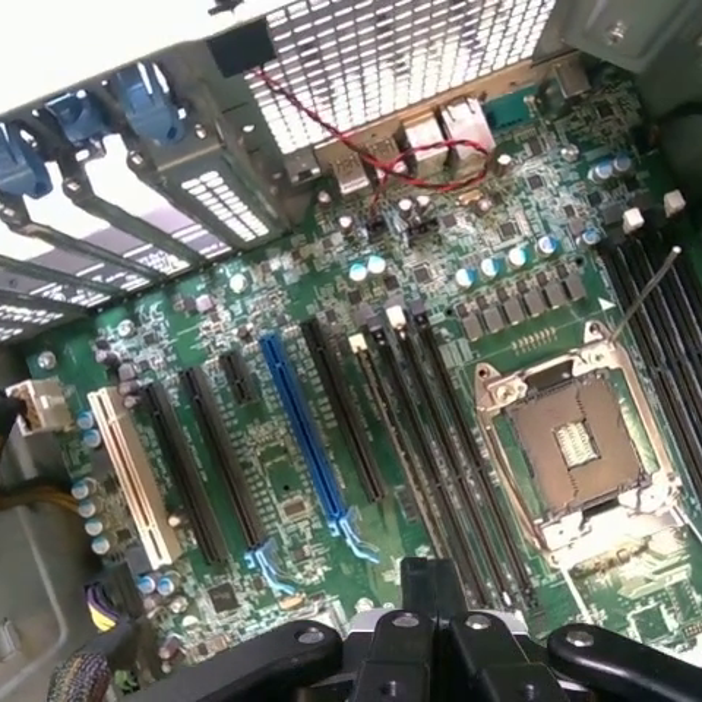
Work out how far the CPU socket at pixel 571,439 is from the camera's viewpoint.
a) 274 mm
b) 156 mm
a) 274 mm
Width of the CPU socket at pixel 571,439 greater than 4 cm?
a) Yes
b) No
a) Yes
